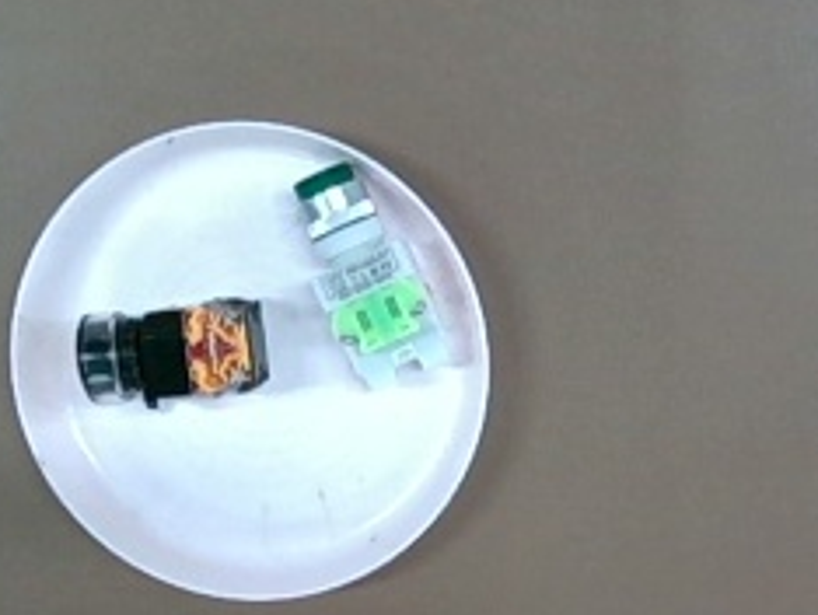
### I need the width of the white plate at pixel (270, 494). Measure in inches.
~7.3 in

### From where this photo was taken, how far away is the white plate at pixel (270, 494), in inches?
~21.5 in

